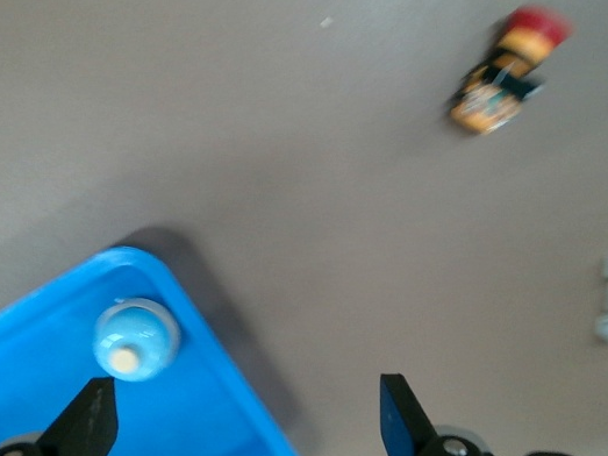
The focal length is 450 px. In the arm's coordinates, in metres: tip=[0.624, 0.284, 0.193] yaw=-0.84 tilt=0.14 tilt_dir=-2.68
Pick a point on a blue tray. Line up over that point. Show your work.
Blue tray: pixel (198, 436)
Where the gripper would land: (269, 234)
Offset right in the image ≈ -0.066 m
Offset up in the image ≈ -0.186 m
Image right, in the arm's axes = (cos(yaw), sin(yaw)) = (cos(-0.84), sin(-0.84)) = (0.667, -0.745)
Image up, in the arm's axes = (-sin(yaw), cos(yaw)) = (0.745, 0.667)
Move = offset right · image right + offset up · image up = -0.066 · (0.667, -0.745) + (-0.186) · (0.745, 0.667) = (-0.183, -0.075) m
Goal = tip + move = (0.624, 0.284) + (-0.183, -0.075) = (0.441, 0.209) m
Length of the move = √((-0.183)² + (-0.075)²) = 0.198 m
Lined up to begin with (within 0.02 m)? 0.198 ≥ 0.02, so no
